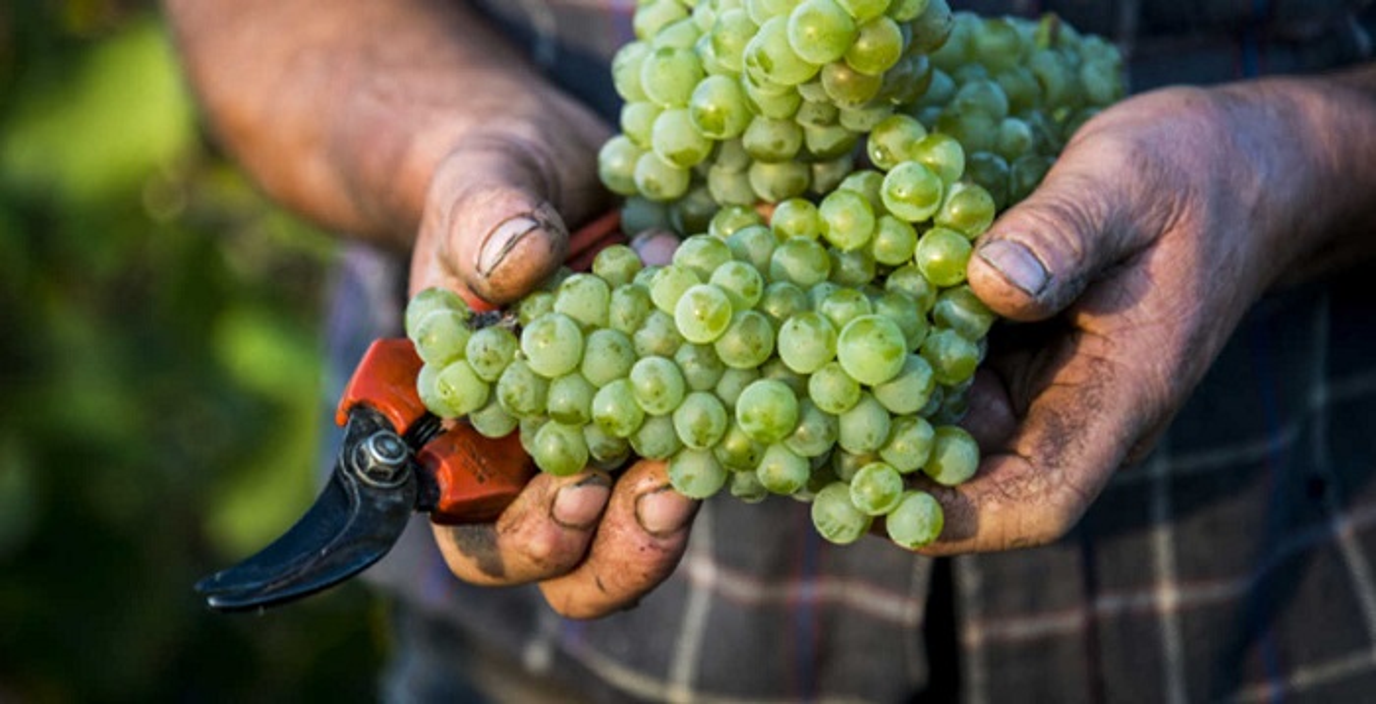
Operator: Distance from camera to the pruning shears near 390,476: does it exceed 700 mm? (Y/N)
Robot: N
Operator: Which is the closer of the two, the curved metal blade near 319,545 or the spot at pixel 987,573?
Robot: The curved metal blade near 319,545, it seems.
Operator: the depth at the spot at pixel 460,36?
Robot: That's 723 mm.
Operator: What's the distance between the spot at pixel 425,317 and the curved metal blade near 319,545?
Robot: Around 63 mm, point to point.
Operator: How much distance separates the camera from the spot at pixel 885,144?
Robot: The depth is 551 mm.
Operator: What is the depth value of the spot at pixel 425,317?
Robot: 541 mm.
